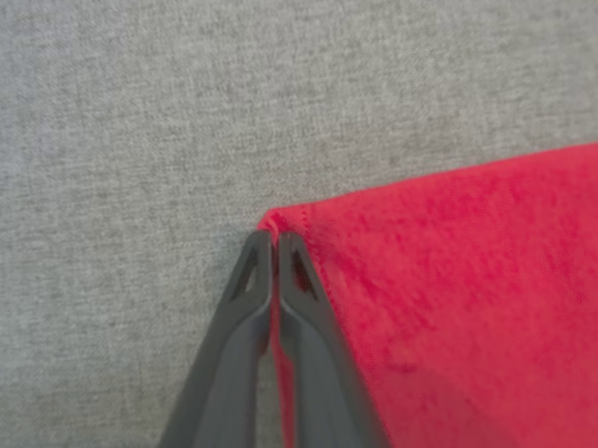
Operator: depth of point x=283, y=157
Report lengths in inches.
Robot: 3.7 in
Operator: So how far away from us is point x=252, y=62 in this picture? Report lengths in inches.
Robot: 3.7 in
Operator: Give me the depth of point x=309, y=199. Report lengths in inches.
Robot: 3.7 in
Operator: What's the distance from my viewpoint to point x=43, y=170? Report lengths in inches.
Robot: 3.6 in
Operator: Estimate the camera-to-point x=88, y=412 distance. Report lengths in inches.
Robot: 3.6 in
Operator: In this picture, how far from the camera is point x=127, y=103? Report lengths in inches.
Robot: 3.7 in
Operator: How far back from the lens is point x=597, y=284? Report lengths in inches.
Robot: 3.6 in
